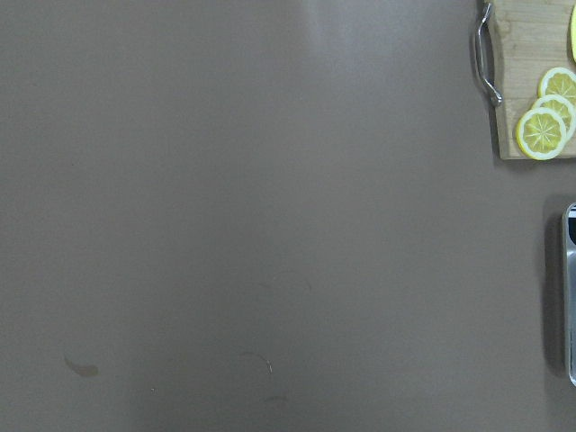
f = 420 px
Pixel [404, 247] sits 443 millimeters from the camera.
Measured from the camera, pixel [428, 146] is 455 millimeters away.
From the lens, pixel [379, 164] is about 444 millimeters away.
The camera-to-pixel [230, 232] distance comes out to 410 millimeters.
